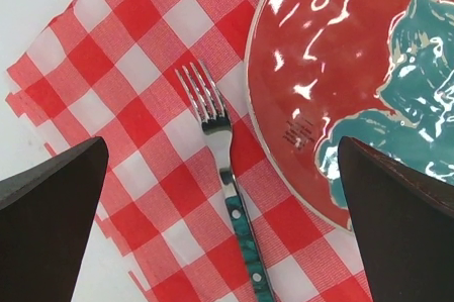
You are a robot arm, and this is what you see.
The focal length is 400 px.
Compared with the jaws, the fork located at (205, 97) is off to the left.
Along the camera's viewing axis, the red-and-white checked cloth located at (172, 1) is 29.8 centimeters out.
Measured left/right from the fingertips, the red-and-white checked cloth located at (172, 1) sits 3.8 centimeters left.
Along the tool axis, the fork located at (205, 97) sits beyond the tool tip by 10.5 centimeters.
